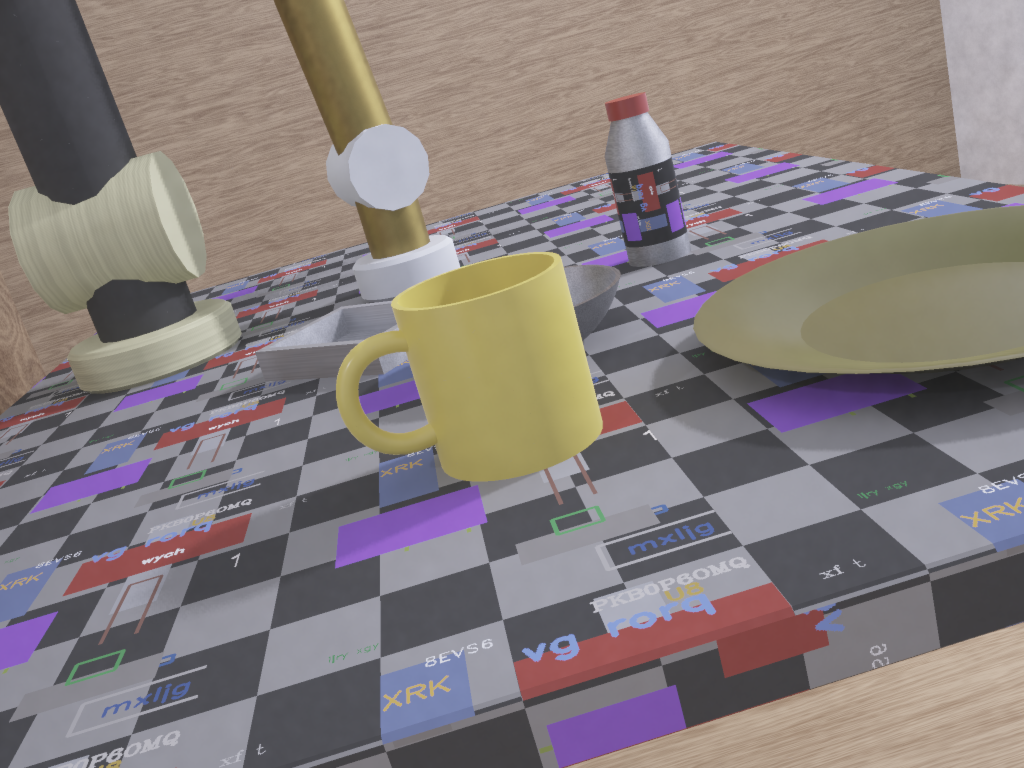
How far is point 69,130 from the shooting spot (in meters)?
0.763

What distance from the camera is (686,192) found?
3.198ft

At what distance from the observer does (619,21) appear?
2.976 metres

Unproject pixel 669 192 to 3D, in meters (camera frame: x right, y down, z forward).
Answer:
(0.114, -0.138, 0.715)

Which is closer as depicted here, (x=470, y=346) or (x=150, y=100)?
(x=470, y=346)

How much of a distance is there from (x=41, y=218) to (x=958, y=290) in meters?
0.664

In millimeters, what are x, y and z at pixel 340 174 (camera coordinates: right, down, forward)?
(-145, -178, 840)

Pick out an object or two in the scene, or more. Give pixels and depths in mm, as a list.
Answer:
- mug [486,370]: 415 mm

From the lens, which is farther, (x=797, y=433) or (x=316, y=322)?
(x=316, y=322)

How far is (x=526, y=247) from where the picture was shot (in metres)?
0.925

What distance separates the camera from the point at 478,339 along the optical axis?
0.411 metres

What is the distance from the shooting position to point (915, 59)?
3406 mm

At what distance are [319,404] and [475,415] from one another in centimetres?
22.0

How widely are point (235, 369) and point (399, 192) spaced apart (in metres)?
0.203

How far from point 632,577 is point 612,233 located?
588 millimetres

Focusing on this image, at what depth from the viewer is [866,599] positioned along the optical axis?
29.1 centimetres

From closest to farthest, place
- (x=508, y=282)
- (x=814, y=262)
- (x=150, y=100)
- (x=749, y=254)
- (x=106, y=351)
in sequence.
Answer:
(x=508, y=282) < (x=814, y=262) < (x=749, y=254) < (x=106, y=351) < (x=150, y=100)

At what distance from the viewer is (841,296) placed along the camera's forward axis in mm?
533
